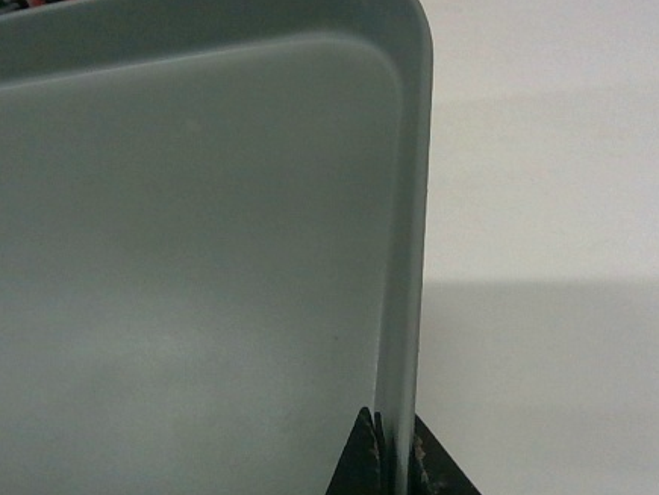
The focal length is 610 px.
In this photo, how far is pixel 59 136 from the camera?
16.3 centimetres

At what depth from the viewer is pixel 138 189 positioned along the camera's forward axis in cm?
14.2

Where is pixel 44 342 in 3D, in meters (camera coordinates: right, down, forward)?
(-0.062, 0.021, 0.130)

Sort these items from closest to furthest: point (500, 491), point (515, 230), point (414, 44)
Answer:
1. point (414, 44)
2. point (500, 491)
3. point (515, 230)

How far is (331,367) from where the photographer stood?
110mm

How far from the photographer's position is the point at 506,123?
350mm

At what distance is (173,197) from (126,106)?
3.6cm

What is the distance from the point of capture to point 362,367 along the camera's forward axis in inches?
4.44

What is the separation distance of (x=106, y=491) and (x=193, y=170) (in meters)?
0.07

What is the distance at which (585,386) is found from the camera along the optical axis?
21.4 cm

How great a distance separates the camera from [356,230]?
0.12 metres

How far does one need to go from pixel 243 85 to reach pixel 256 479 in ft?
0.29

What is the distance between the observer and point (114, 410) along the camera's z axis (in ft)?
0.39

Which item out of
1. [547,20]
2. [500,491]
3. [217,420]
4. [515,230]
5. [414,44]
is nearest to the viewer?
[217,420]

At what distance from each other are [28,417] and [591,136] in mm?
296

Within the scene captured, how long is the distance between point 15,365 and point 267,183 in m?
0.07

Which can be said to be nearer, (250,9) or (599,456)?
(250,9)

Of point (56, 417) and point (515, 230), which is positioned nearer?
point (56, 417)

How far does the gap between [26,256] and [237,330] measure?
0.06 m

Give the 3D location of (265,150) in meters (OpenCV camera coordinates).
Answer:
(-0.014, -0.021, 0.134)

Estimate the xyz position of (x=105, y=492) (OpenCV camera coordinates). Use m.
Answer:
(-0.043, 0.047, 0.111)

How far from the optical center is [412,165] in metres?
0.12

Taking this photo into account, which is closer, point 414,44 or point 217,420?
point 217,420
